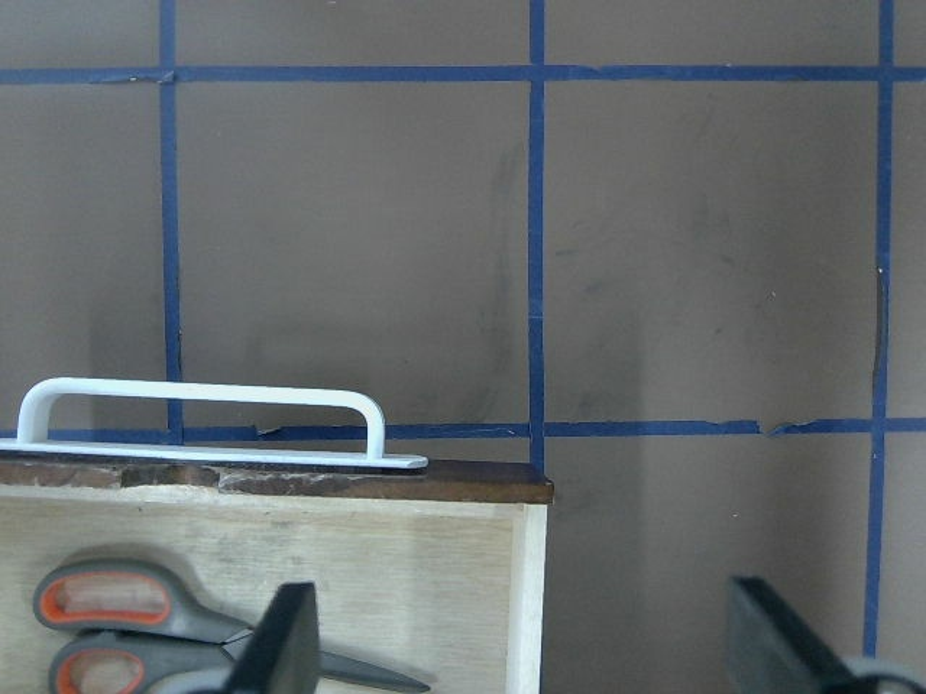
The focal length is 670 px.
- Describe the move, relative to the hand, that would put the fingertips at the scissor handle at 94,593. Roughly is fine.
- left 20 cm; down 8 cm; forward 17 cm
